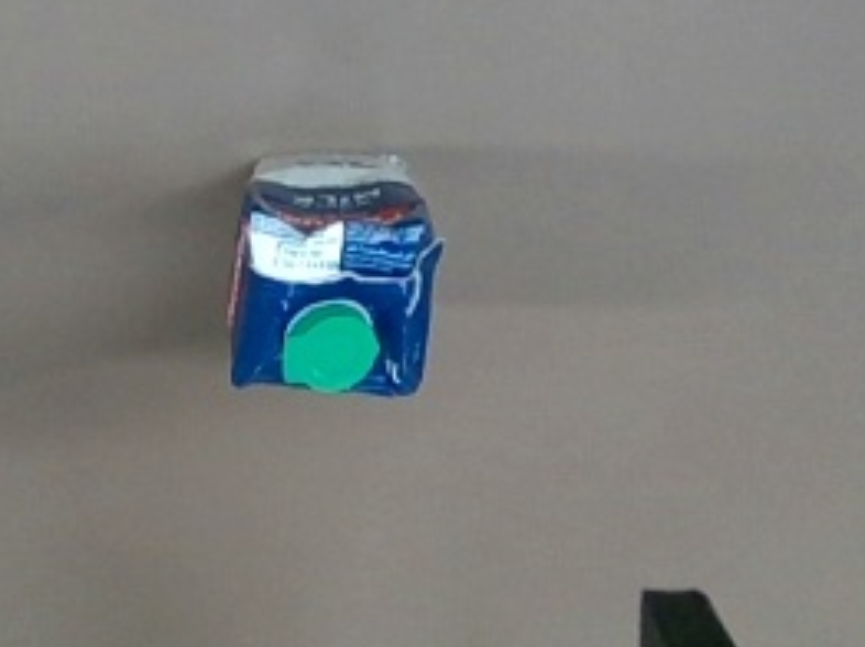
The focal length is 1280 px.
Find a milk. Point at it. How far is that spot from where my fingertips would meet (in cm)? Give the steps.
Where the fingertips would meet: at (263, 615), depth ~ 16.4 cm
Milk: at (331, 275), depth ~ 44.9 cm
Ahead = object depth - fingertip depth = 44.9 - 16.4 = 28.5 cm
Right of the fingertips ~ 0.5 cm
Down from the fingertips ~ -1.6 cm
Total distance = sqrt(ahead**2 + right**2 + down**2) = sqrt(28.5**2 + 0.5**2 + (-1.6)**2) = 28.5 cm
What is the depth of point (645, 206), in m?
0.65
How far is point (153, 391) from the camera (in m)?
0.67
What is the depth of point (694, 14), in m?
0.63
